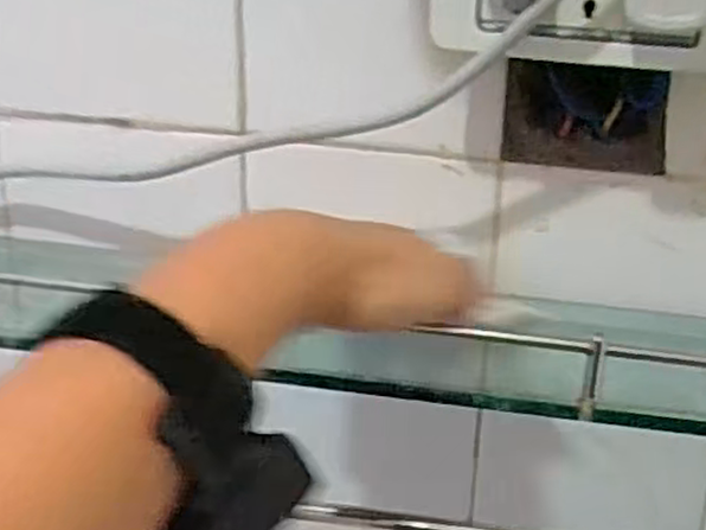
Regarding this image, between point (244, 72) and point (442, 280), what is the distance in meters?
0.212

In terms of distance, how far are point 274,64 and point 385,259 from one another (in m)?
0.216

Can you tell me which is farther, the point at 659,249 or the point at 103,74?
the point at 103,74

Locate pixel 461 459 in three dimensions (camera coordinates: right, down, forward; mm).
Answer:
(73, 130, 558)

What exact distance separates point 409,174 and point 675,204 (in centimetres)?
15.7

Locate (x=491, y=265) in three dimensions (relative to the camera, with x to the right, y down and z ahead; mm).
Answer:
(85, 0, 513)

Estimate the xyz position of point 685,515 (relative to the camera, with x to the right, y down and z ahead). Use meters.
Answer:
(0.221, 0.167, 0.532)

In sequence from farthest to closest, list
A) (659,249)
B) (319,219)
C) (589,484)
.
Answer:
(589,484) > (659,249) > (319,219)

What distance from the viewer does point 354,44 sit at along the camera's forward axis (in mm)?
502

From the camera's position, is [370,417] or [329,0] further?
[370,417]

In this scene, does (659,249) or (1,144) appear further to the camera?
(1,144)

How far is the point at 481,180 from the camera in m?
0.501

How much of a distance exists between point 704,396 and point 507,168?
0.192 metres

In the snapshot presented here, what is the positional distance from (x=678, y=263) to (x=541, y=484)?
17.5 cm

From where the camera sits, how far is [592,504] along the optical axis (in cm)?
54.7

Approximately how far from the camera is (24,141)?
56.8 cm

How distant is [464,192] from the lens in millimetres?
506

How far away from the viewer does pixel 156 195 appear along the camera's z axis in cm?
55.4

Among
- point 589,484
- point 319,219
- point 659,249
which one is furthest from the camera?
point 589,484

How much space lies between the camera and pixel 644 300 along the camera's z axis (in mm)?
490

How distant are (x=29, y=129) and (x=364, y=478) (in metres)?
0.305

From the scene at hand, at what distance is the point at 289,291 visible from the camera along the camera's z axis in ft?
0.991

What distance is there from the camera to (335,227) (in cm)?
32.3
